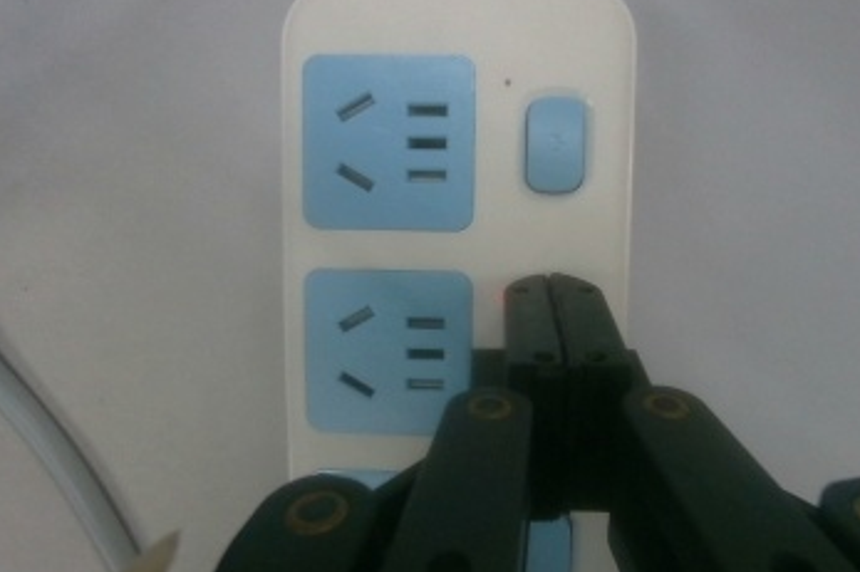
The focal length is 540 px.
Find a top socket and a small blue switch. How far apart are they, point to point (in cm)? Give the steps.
Top socket: pixel (387, 142), depth ≈ 10.6 cm
Small blue switch: pixel (553, 142), depth ≈ 10.4 cm
Gap across the image ≈ 3.2 cm
Depth gap = 10.6 − 10.4 = 0.2 cm
Straight-line distance = √(gap across the image² + depth gap²) = √(3.2² + 0.2²) = 3.2 cm
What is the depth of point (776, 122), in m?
0.131
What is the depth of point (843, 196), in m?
0.132
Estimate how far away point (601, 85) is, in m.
0.104
